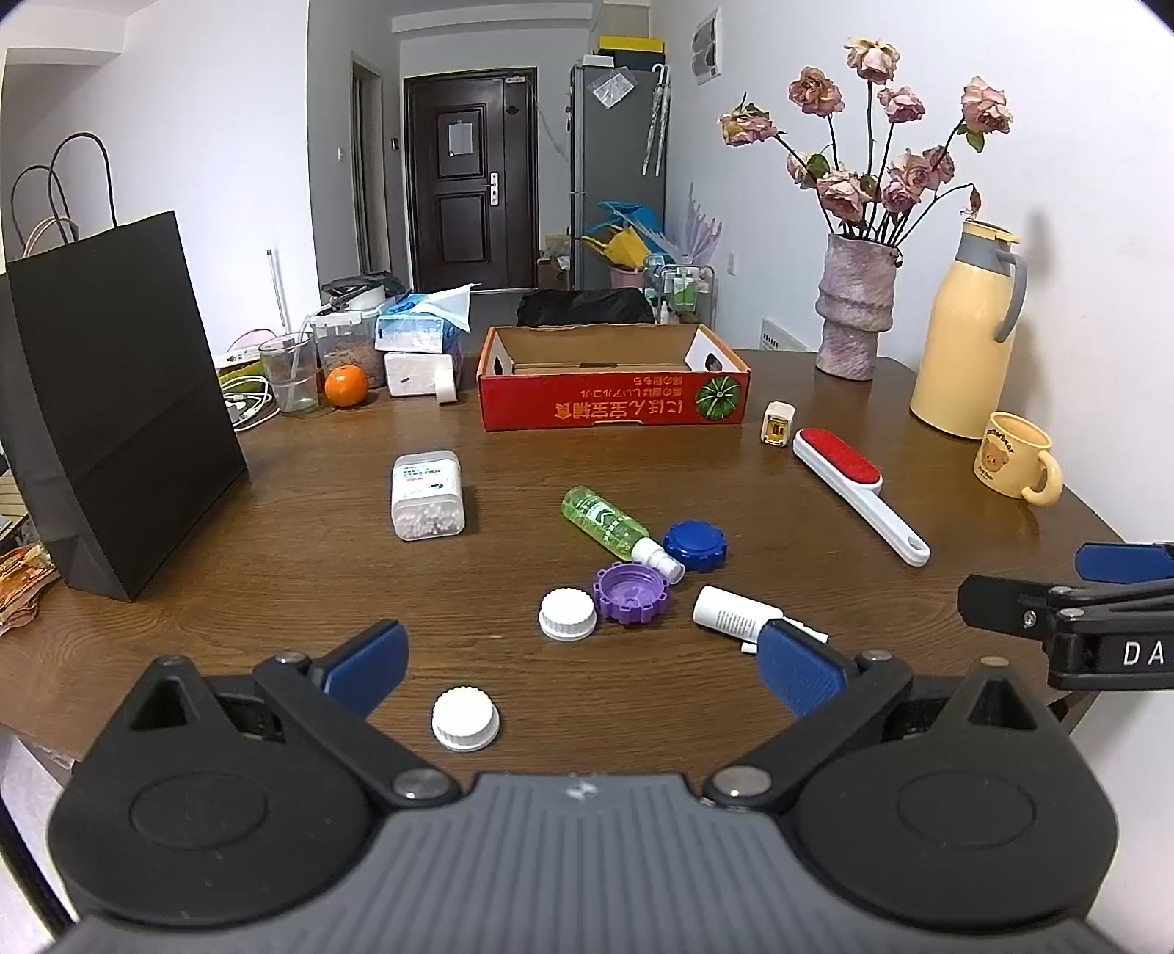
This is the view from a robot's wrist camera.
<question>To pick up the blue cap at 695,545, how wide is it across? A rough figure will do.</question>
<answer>6 centimeters</answer>
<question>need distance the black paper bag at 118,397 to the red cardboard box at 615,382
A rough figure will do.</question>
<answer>54 centimeters</answer>
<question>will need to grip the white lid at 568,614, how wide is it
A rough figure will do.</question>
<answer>4 centimeters</answer>
